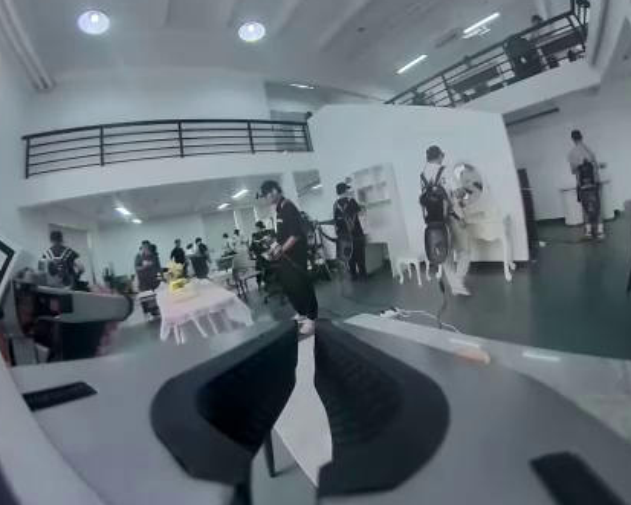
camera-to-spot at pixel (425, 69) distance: 19.3 ft
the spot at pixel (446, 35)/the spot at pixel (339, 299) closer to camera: the spot at pixel (339, 299)
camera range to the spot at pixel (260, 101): 15.1 ft
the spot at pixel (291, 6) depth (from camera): 10.9 ft
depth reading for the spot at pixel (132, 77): 9.8 ft
